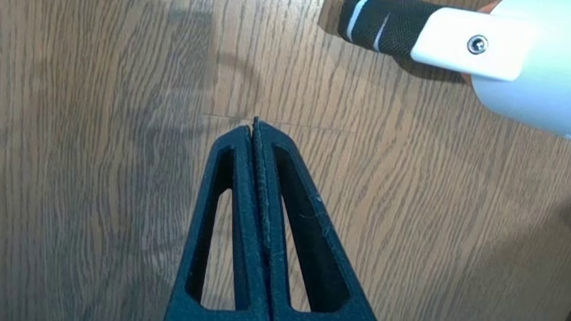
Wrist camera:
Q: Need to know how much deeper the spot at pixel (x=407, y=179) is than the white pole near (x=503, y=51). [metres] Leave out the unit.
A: 0.170
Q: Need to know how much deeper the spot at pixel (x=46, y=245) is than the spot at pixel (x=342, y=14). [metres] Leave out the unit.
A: 0.070
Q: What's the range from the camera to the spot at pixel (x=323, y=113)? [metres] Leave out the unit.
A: 0.426
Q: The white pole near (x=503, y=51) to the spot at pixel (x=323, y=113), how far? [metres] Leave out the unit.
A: 0.163
